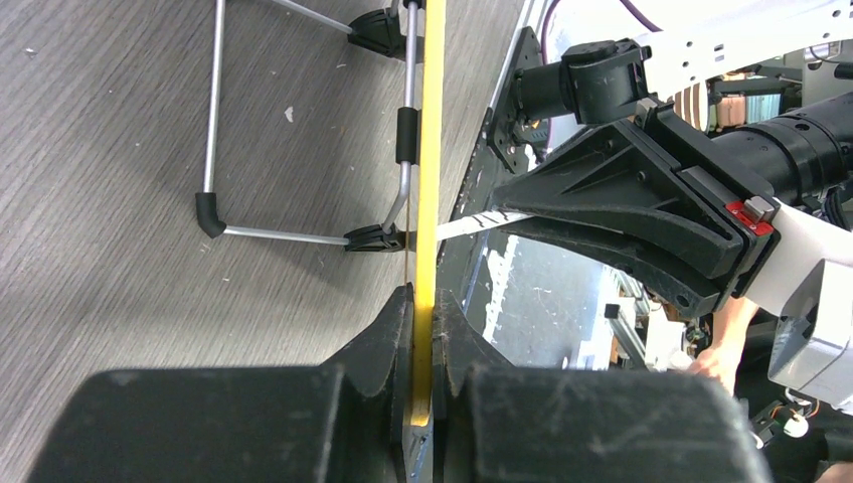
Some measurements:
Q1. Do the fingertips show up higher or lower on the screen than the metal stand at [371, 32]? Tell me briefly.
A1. The fingertips are lower in the photo.

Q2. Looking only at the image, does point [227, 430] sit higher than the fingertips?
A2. No.

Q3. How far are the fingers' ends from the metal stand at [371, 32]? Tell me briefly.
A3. Roughly 24.9 centimeters.

